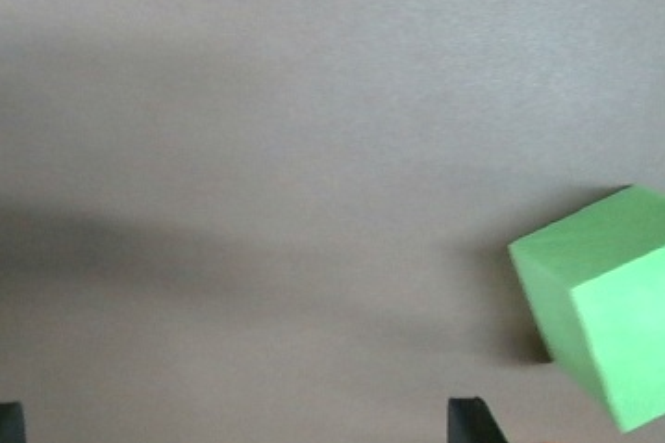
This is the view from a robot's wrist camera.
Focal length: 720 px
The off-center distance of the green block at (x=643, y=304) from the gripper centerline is 5.4 inches to the right.
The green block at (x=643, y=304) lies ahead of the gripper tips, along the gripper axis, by 3.3 inches.
